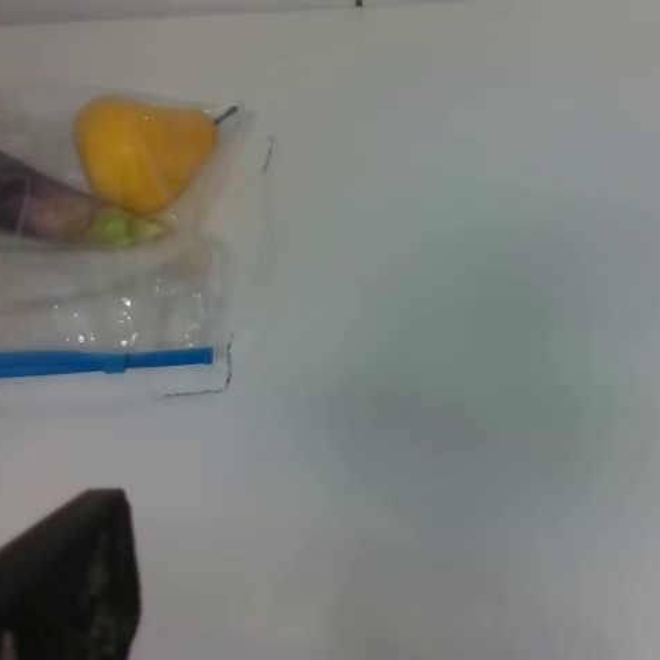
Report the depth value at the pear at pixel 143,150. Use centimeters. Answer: 50.0 centimeters.
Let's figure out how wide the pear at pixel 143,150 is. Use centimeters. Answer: 7.6 centimeters.
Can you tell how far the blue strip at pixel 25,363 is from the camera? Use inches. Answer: 18.3 inches.
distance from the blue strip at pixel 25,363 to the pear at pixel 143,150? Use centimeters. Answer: 14.0 centimeters.
